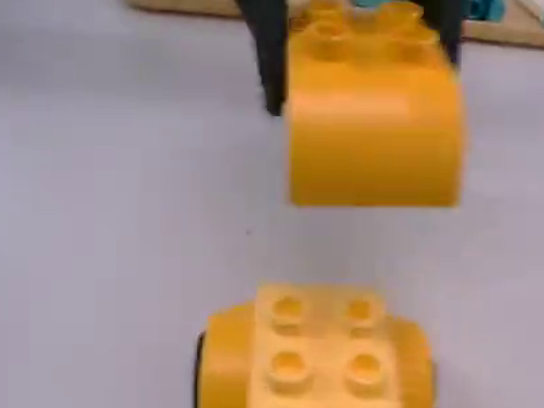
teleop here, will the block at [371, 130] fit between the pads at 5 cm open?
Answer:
Yep
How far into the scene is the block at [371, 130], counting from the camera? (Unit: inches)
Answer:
3.7 in
